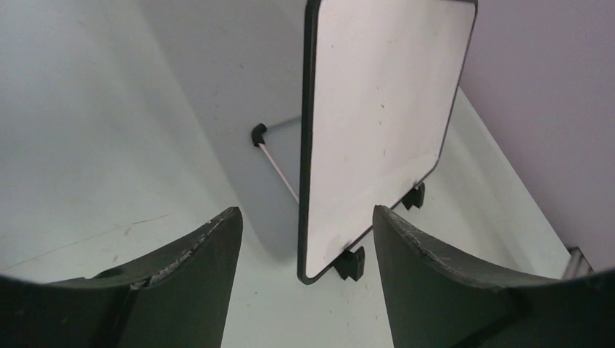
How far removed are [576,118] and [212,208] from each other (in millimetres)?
733

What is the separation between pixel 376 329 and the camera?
287 mm

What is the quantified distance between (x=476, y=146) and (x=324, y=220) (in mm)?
522

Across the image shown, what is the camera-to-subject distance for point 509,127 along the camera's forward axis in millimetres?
709

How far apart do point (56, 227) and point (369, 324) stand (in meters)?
0.255

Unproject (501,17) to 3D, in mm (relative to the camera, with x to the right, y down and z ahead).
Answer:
(421, -345, 678)

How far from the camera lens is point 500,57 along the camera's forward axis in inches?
27.32

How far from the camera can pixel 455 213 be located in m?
0.461

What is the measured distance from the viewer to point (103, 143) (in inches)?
9.02

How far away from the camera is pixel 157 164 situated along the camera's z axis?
24.5cm

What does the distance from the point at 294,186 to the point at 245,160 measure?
0.181 feet

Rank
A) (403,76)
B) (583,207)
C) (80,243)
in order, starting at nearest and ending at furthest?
(80,243) < (403,76) < (583,207)

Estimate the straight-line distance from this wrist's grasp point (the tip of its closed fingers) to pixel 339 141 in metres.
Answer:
0.081

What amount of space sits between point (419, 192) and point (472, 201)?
187 mm

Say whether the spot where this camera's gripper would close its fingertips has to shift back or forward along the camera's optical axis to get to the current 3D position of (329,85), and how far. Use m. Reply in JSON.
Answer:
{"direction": "forward", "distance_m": 0.035}

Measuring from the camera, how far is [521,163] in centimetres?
70.6

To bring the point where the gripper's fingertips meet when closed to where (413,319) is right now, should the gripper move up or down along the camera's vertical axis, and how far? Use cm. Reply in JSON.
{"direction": "down", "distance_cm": 2.3}

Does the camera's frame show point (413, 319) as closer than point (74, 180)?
Yes

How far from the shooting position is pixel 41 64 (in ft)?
0.756

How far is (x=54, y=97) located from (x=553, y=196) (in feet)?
2.810

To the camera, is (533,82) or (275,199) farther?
(533,82)

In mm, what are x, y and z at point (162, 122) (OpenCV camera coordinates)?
(-125, -44, 264)

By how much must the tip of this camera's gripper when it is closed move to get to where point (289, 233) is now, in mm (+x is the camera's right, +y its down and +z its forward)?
(-17, 35, 135)

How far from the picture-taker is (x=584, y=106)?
2.004 feet

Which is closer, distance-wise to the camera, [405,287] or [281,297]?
[405,287]

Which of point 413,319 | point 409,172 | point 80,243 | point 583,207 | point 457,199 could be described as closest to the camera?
point 413,319

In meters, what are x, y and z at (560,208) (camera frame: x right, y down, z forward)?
(0.548, 0.074, 0.673)
